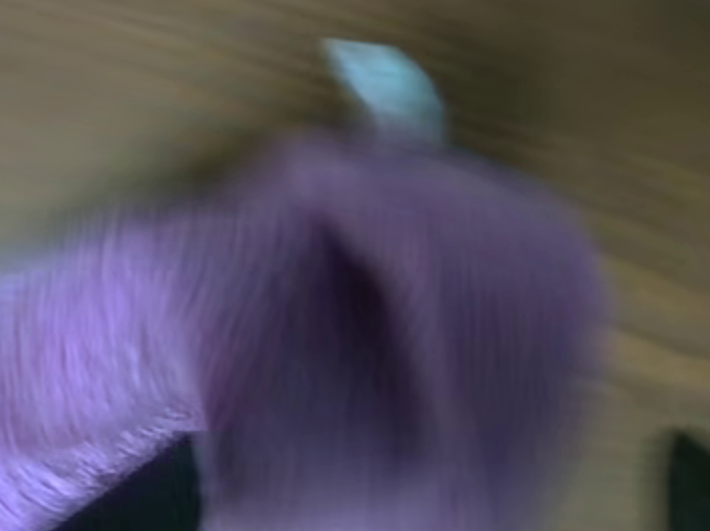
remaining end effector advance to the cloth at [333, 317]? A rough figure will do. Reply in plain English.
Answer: 5 inches more.
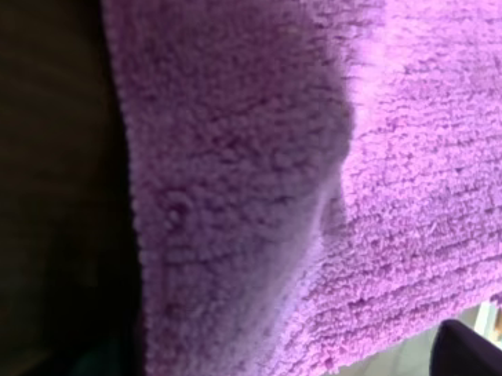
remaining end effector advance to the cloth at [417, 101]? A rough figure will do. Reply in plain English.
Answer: 2 inches more.
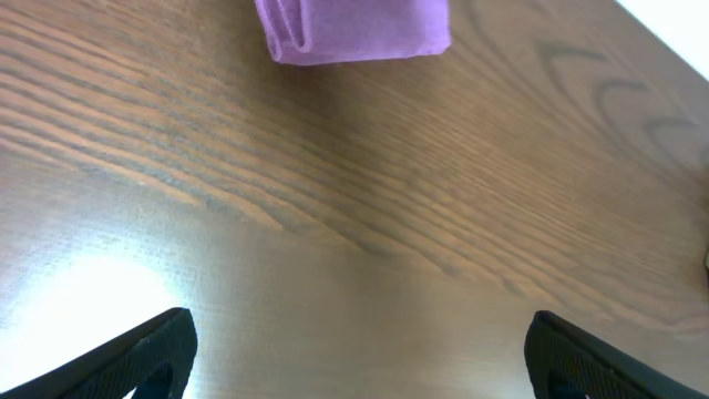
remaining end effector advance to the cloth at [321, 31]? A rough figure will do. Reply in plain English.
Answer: 7 inches more.
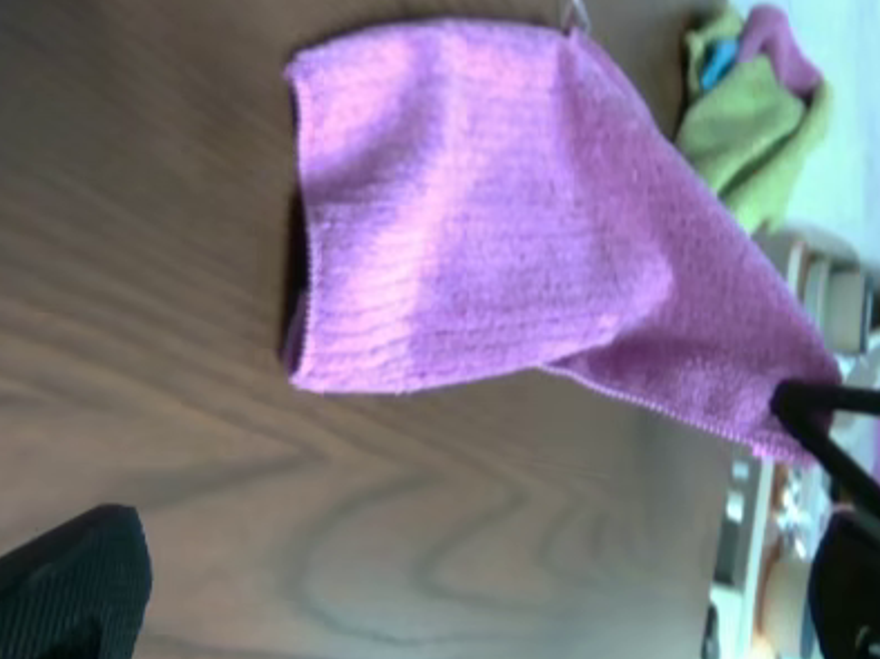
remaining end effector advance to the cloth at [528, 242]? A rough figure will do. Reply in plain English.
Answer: 9 inches more.
